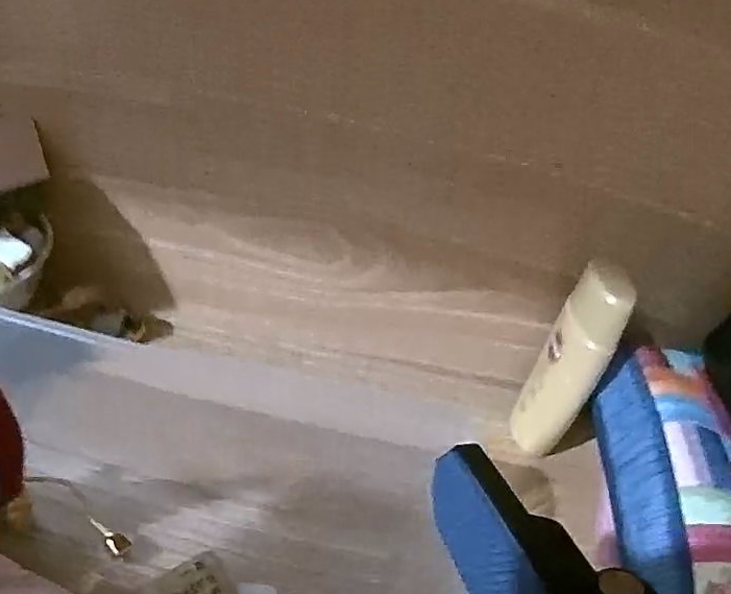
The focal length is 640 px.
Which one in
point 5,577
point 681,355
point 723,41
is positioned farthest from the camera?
point 681,355

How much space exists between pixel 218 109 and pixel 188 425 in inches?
5.74

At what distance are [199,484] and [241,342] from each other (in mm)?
110

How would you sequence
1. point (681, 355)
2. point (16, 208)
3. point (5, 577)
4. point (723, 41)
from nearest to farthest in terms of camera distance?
point (5, 577) < point (723, 41) < point (16, 208) < point (681, 355)

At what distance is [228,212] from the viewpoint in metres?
0.32

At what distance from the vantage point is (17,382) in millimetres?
236

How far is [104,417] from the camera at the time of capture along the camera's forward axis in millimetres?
254

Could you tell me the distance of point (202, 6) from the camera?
260 millimetres

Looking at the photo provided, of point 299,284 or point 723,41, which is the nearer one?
point 723,41

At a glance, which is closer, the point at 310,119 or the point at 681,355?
the point at 310,119

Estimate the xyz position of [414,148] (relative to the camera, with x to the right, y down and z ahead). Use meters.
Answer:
(0.024, -0.068, 0.295)

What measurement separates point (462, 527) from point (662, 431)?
0.649 ft

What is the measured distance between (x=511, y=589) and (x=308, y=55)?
0.24 m

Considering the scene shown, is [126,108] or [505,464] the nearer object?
[126,108]

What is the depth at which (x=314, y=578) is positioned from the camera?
0.24 meters

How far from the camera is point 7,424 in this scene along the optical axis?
17.9 centimetres

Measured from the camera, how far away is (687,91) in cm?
26.8

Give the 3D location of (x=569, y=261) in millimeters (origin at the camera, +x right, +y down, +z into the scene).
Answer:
(107, -18, 322)

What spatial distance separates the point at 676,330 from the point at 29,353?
0.33 m

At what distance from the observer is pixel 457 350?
1.169 feet

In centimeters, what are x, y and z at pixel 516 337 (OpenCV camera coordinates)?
(8.4, 2.2, 35.0)

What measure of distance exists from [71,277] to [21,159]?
0.09 m

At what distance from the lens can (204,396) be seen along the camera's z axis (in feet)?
0.86
